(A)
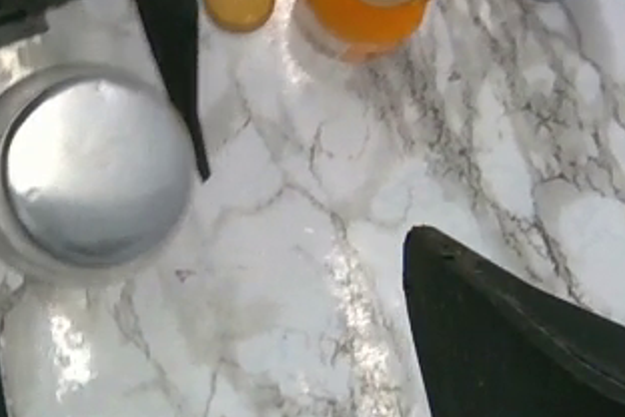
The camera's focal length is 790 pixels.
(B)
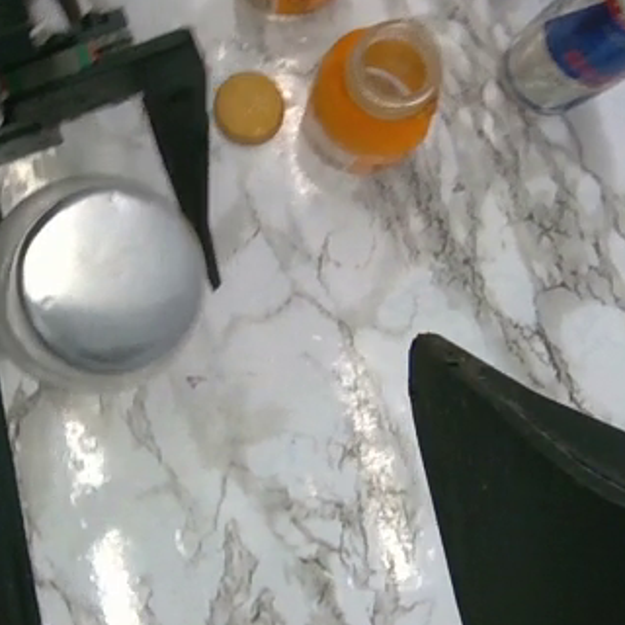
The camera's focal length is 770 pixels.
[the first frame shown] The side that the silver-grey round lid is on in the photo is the left.
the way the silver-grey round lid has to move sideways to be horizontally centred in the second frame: right.
